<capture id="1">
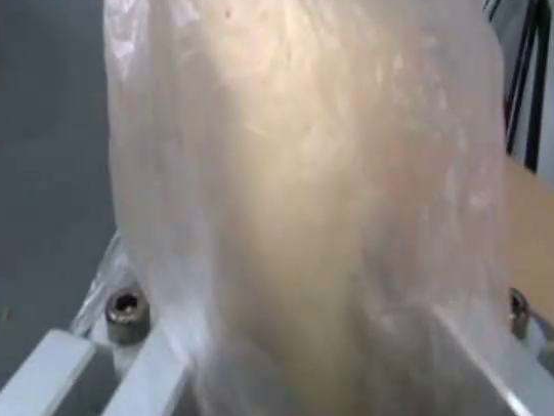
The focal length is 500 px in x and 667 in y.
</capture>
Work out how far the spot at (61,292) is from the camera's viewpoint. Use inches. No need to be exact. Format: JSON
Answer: {"answer_in": 9}
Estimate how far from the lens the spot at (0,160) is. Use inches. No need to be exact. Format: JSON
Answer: {"answer_in": 11}
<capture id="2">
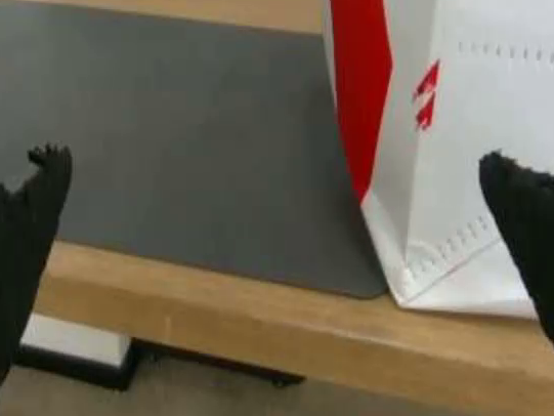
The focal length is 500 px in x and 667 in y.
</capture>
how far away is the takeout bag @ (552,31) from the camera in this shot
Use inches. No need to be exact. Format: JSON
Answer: {"answer_in": 8}
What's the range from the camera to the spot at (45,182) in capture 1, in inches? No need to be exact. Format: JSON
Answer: {"answer_in": 11}
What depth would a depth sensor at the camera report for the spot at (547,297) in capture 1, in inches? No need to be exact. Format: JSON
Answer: {"answer_in": 18}
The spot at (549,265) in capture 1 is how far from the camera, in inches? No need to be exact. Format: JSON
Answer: {"answer_in": 19}
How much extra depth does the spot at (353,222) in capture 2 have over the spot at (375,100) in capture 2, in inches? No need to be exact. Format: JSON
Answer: {"answer_in": 3}
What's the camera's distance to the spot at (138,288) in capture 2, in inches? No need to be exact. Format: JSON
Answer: {"answer_in": 10}
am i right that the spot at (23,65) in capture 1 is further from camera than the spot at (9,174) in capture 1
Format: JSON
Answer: {"answer": true}
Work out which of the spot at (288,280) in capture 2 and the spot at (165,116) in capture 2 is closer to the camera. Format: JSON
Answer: {"answer": "spot at (288,280) in capture 2"}
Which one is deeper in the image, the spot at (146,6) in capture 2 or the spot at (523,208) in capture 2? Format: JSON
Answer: {"answer": "spot at (146,6) in capture 2"}
